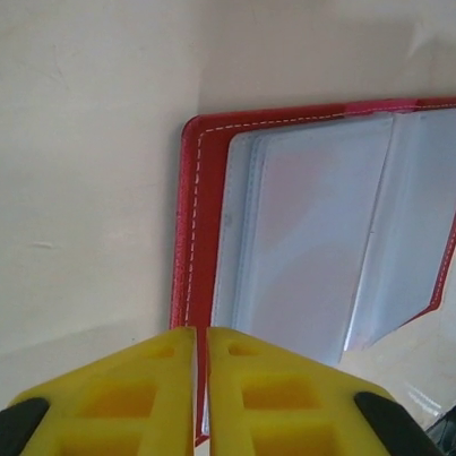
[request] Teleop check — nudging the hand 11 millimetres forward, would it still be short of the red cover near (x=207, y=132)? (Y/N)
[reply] Y.
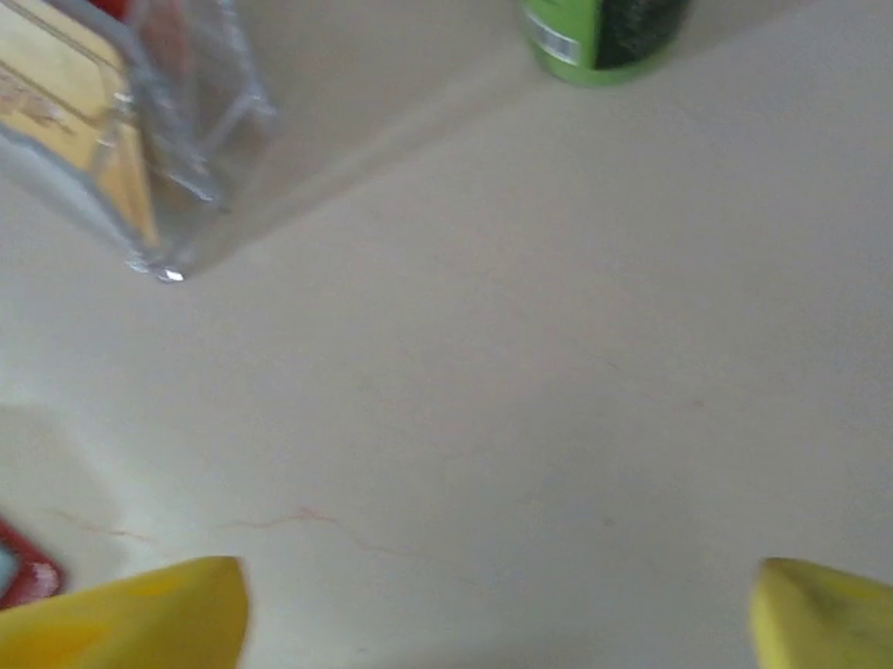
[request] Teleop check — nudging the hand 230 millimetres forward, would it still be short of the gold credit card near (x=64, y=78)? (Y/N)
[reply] N.
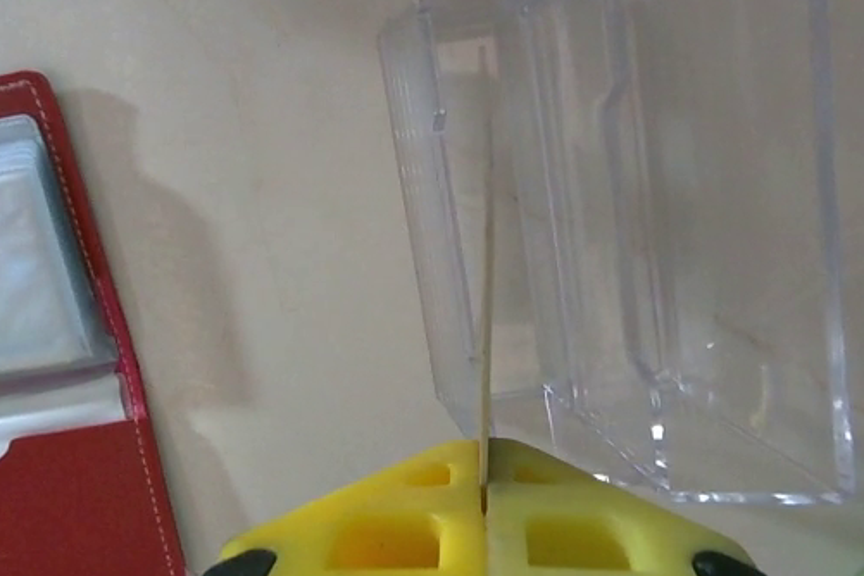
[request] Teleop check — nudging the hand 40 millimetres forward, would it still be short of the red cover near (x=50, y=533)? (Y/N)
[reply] Y.
